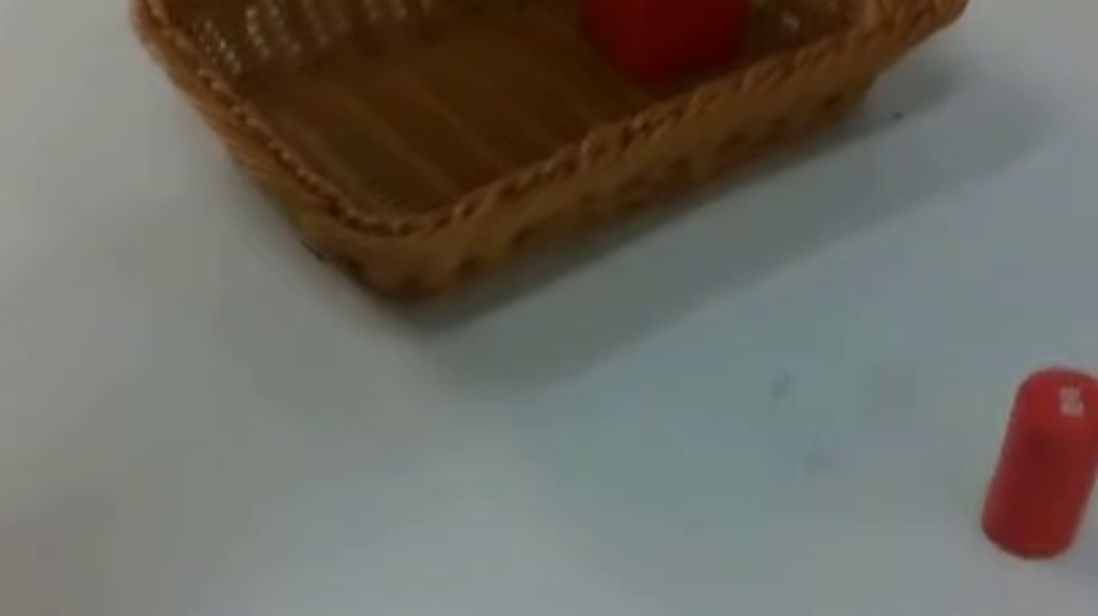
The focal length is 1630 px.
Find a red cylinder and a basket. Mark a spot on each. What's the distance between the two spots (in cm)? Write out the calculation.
Red cylinder: at (1064, 415), depth ≈ 48.5 cm
Basket: at (388, 60), depth ≈ 69.7 cm
Difference across the image ≈ 26.4 cm
Depth difference = 69.7 - 48.5 = 21.2 cm
Total distance = √(difference across the image² + depth difference²) = √(26.4² + 21.2²) = 33.9 cm
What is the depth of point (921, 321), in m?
0.603
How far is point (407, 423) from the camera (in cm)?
56.6
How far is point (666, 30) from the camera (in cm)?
66.1
